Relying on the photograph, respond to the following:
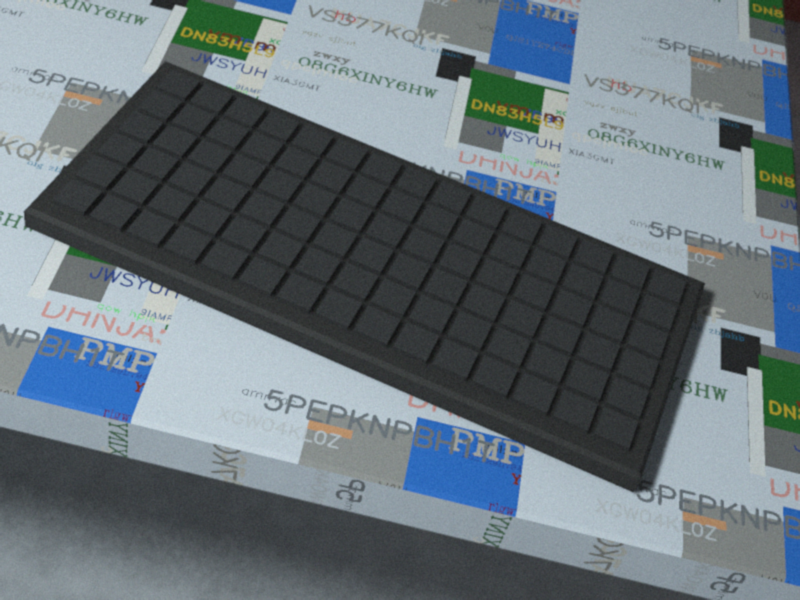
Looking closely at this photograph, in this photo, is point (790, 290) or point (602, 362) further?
point (790, 290)

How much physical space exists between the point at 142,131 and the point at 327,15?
0.540ft

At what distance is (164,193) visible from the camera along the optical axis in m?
0.586

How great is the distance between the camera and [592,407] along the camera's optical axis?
54.6 cm

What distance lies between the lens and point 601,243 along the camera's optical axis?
0.620 metres

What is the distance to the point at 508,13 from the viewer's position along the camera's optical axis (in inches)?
29.85

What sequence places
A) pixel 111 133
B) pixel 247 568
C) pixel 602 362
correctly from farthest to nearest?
pixel 247 568 → pixel 111 133 → pixel 602 362

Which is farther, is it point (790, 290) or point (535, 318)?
point (790, 290)

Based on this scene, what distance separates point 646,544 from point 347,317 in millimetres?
162

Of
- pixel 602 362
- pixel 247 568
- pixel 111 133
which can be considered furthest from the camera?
pixel 247 568

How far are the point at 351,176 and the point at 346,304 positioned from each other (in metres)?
0.086

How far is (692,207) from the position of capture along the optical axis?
0.671 m

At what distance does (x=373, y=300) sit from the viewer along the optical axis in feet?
1.854

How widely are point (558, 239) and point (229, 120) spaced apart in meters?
0.176

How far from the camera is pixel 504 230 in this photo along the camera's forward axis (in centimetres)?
60.9

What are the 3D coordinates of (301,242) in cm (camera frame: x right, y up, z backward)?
(-4.6, 2.7, -58.5)

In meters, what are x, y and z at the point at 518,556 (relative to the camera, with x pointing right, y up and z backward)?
(0.148, -0.320, -1.556)

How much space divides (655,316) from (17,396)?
0.952 feet

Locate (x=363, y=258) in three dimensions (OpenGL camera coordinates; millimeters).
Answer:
(-17, 19, -581)

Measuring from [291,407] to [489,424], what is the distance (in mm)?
87

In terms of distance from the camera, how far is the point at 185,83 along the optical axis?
63.9 cm

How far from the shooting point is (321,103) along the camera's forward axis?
67.4 centimetres
